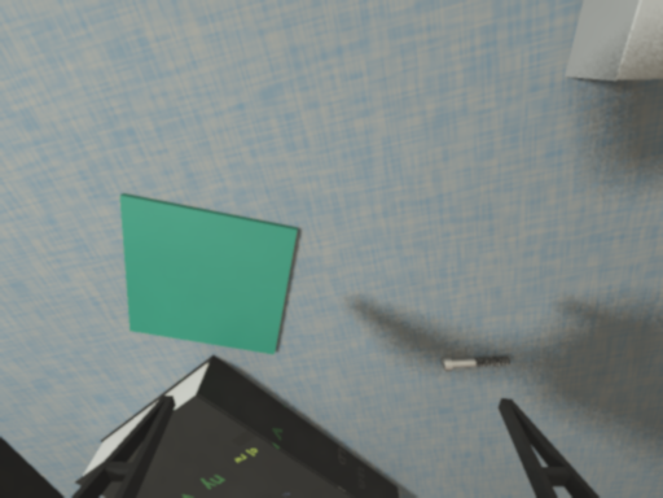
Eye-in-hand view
Query: Please report the distance between the lens and the tile at (205, 274).
Result: The distance from the camera to the tile at (205, 274) is 20.0 cm.
Query: How far is the book at (241, 446) from me, looking through this camera?
Result: The book at (241, 446) sits 22.8 cm from the camera.
Query: Measure how far point (346, 332) and the bolt at (473, 362) are from each other.
Result: The segment joining point (346, 332) and the bolt at (473, 362) has a length of 8.2 cm.
